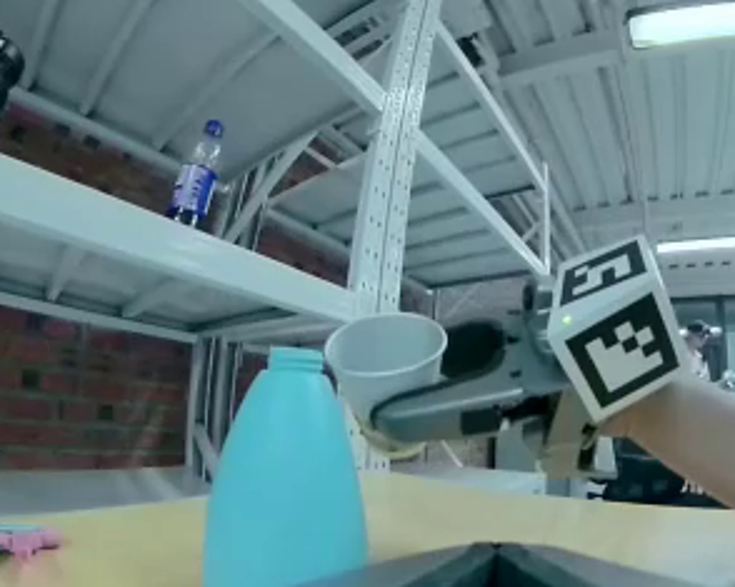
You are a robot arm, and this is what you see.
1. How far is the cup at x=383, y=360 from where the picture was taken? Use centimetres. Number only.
27.5
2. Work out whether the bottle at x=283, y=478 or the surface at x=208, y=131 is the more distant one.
surface at x=208, y=131
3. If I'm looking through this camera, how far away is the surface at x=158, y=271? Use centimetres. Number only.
43.1
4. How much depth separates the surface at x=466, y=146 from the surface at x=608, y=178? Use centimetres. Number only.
137.8
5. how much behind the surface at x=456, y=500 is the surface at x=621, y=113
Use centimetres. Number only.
171.4
